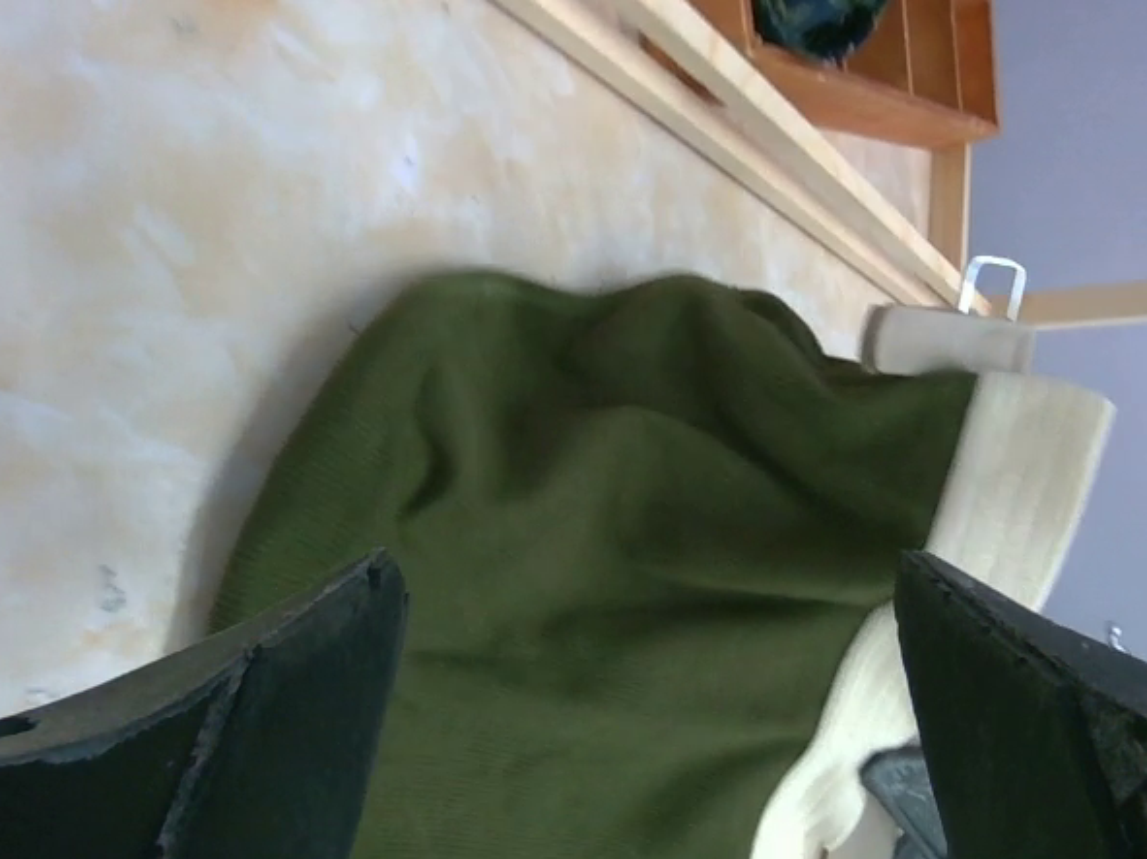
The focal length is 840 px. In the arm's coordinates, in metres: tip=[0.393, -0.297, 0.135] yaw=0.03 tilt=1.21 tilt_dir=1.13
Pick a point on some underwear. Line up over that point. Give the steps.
Underwear: pixel (627, 582)
Where the gripper would land: (310, 571)
Gap right in the picture ≈ 0.091 m
Gap up in the picture ≈ -0.004 m
Picture right, in the arm's axes = (cos(yaw), sin(yaw)) = (cos(0.03), sin(0.03)) = (1.000, 0.030)
Picture up, in the arm's axes = (-sin(yaw), cos(yaw)) = (-0.030, 1.000)
Move = gap right · picture right + gap up · picture up = 0.091 · (1.000, 0.030) + (-0.004) · (-0.030, 1.000) = (0.091, -0.001) m
Goal = tip + move = (0.393, -0.297) + (0.091, -0.001) = (0.484, -0.298) m
Distance to move = √(0.091² + (-0.001)²) = 0.091 m
Already lined up (within 0.02 m)? 0.091 ≥ 0.02, so no
